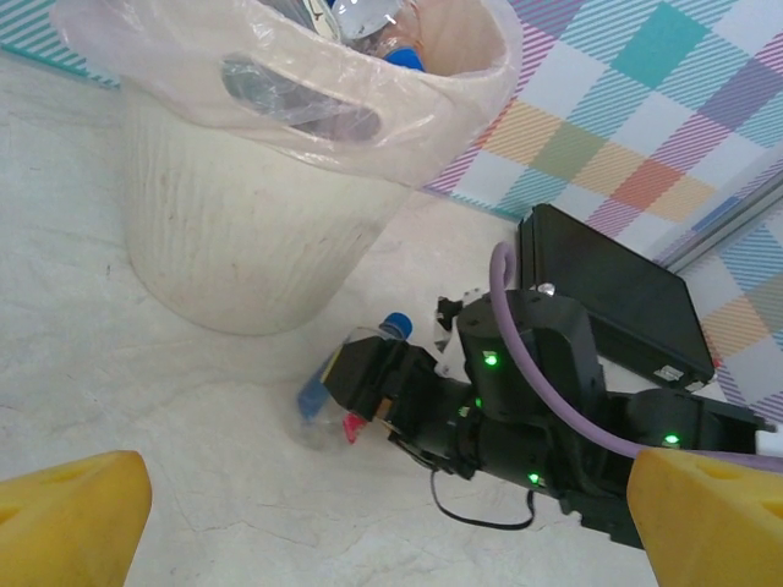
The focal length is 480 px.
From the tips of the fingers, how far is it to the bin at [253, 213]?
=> 25.4 centimeters
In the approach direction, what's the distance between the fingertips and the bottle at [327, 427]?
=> 27.2 centimeters
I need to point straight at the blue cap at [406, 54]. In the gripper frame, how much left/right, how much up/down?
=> 1.5 centimeters right / 7.7 centimeters up
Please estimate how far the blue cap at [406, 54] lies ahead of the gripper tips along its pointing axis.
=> 29.8 centimeters
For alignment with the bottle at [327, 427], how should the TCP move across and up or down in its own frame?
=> 5.2 centimeters left / 22.7 centimeters down
